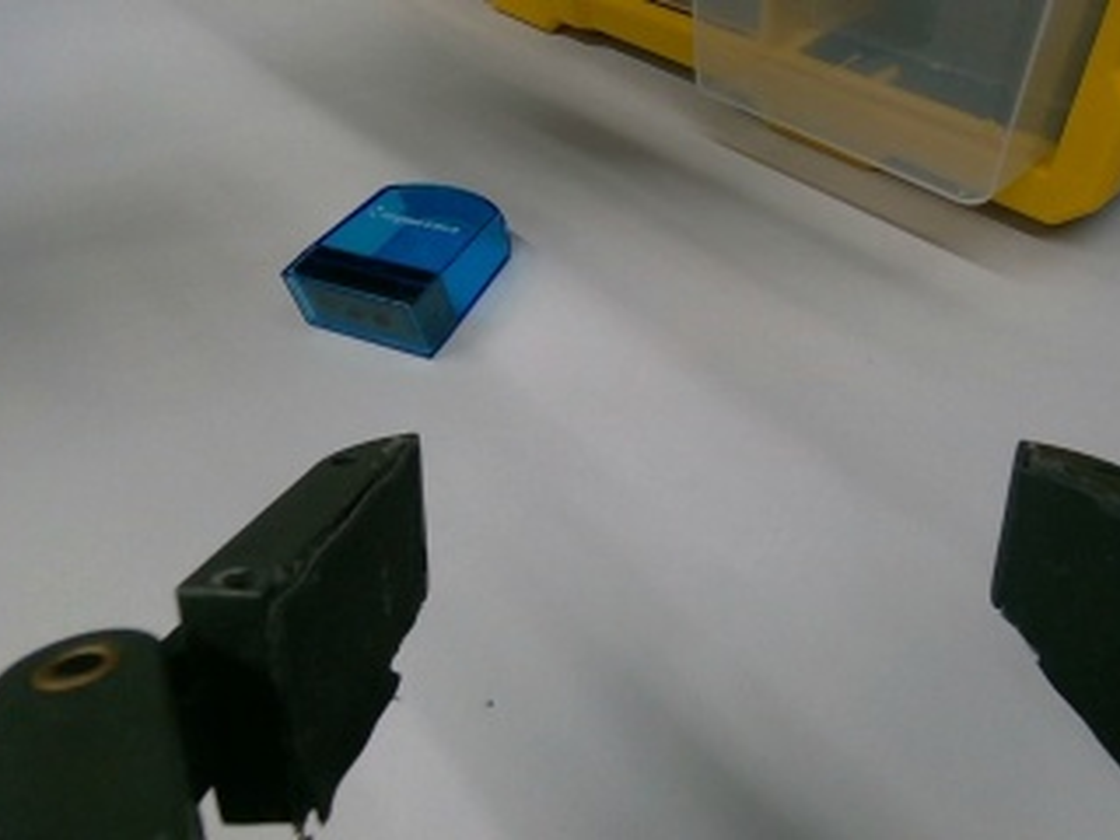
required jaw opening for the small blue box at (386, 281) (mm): 62
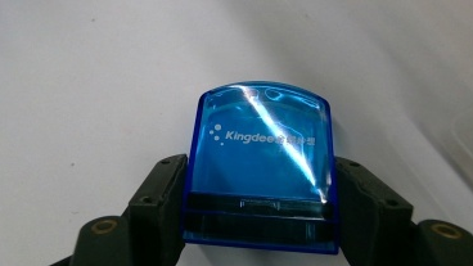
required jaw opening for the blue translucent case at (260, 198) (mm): 42
